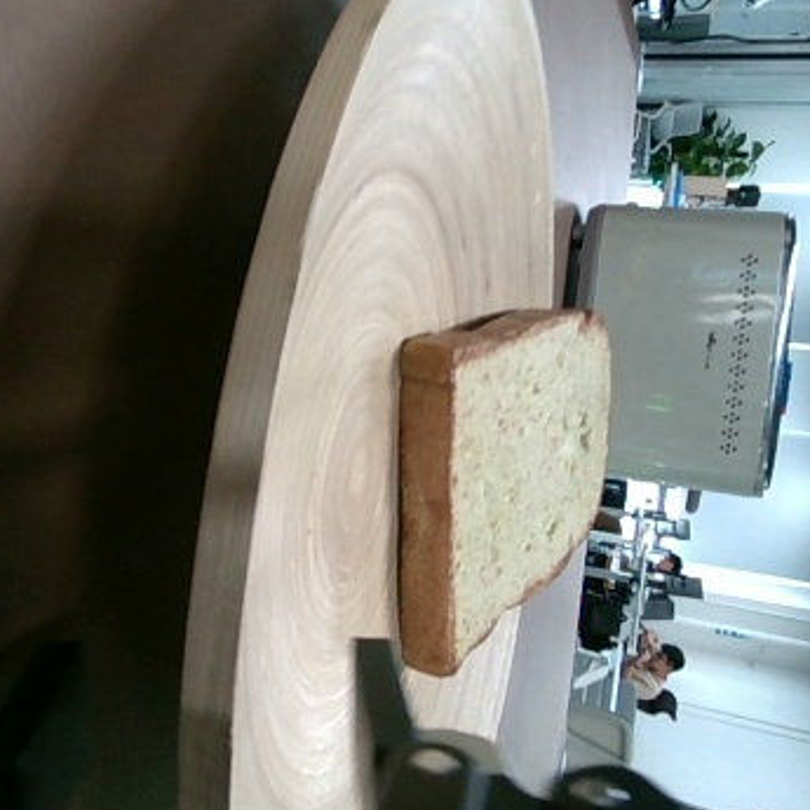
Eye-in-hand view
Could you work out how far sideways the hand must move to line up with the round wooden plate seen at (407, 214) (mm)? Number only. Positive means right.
49
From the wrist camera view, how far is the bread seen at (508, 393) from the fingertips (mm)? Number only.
185
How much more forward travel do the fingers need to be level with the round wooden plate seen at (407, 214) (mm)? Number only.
114
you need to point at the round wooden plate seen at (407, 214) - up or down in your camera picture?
up
